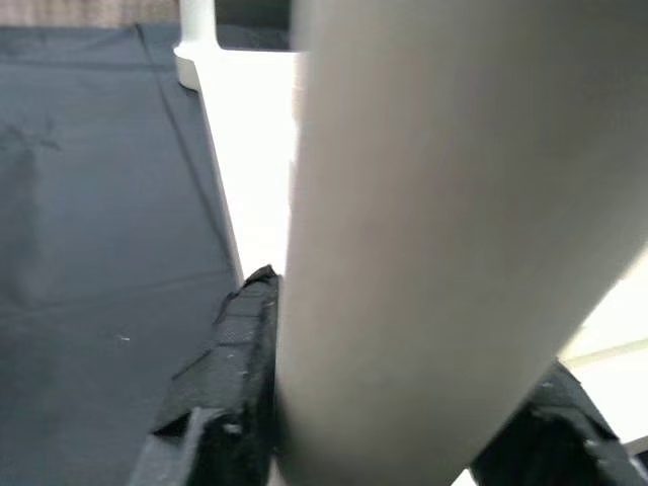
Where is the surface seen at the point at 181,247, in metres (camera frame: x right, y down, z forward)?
(-0.095, 0.006, 0.273)

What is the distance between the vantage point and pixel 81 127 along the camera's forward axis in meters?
0.361

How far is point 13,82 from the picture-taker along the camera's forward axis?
0.410 metres

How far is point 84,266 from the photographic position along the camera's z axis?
251 mm

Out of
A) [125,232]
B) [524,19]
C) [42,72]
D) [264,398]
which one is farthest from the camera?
[42,72]

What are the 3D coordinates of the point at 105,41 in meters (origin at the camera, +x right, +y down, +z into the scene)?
(-0.272, -0.246, 0.506)

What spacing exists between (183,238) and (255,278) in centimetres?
21.0

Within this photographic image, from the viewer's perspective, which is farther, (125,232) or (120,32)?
(120,32)

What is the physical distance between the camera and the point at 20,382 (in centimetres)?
19.8

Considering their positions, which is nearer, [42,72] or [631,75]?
[631,75]

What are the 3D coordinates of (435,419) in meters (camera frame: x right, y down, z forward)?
(0.015, 0.025, 0.055)

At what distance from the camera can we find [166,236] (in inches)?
10.96

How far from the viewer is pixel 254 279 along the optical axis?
86 mm

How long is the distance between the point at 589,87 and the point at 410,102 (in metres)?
0.016

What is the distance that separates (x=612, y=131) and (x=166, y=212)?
292mm

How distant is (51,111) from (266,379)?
1.364 feet

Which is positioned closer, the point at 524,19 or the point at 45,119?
the point at 524,19

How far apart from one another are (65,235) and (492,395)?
285mm

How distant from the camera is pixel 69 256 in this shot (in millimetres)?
254

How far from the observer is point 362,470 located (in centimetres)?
6.0

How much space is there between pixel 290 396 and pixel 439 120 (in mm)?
44

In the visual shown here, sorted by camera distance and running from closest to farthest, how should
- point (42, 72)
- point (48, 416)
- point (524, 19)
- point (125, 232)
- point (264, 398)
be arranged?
point (524, 19), point (264, 398), point (48, 416), point (125, 232), point (42, 72)

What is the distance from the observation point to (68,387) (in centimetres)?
19.9
